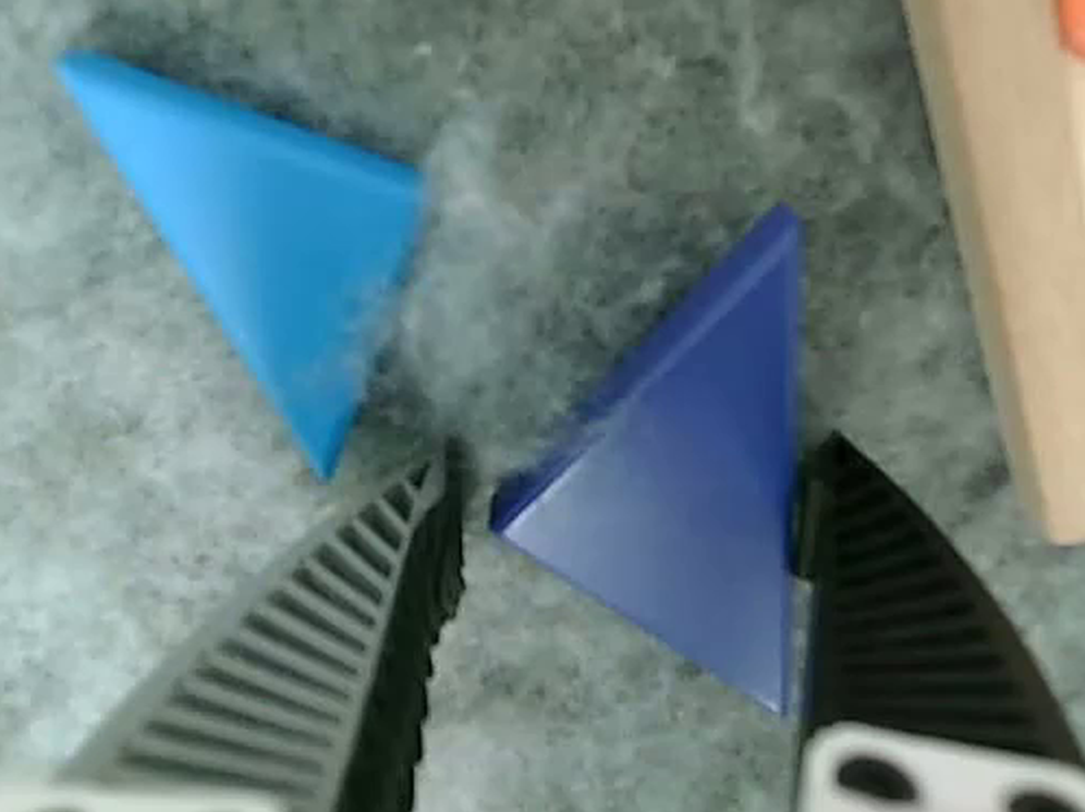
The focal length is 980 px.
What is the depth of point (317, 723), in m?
0.08
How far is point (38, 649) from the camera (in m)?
0.12
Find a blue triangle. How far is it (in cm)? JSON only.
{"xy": [293, 225], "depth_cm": 9.0}
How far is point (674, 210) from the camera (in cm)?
9.9
